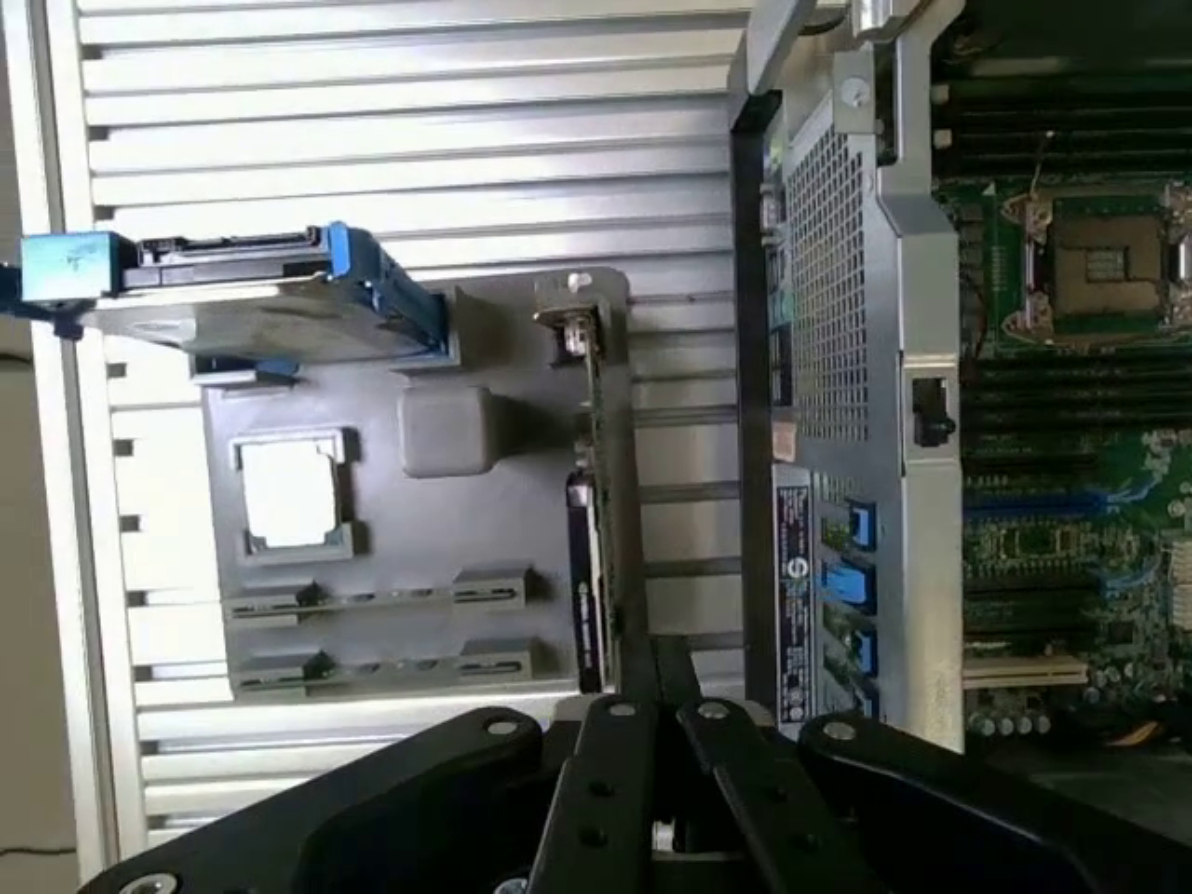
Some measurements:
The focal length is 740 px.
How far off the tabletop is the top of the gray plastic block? 15.1 centimetres
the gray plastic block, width 3.0 centimetres
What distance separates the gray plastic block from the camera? 23.1 centimetres
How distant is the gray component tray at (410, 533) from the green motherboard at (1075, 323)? 34.7 centimetres
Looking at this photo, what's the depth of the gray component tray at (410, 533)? 37.2 centimetres
